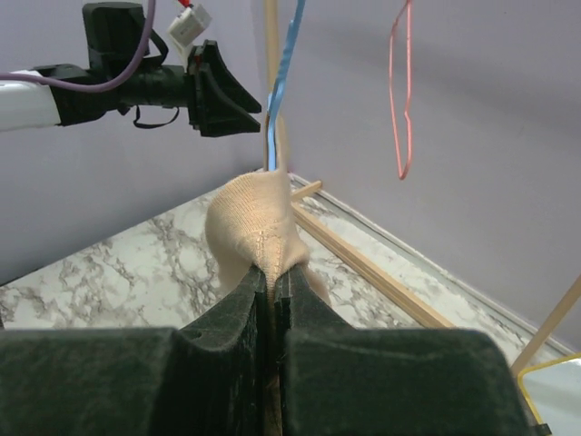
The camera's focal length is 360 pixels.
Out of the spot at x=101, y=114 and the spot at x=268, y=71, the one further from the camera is the spot at x=268, y=71.
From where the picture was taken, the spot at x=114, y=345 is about 3.3 centimetres away.
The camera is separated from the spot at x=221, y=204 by 14.9 centimetres.
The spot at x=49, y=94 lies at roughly 40.5 centimetres from the camera.
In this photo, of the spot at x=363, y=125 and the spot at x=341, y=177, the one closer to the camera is the spot at x=363, y=125.
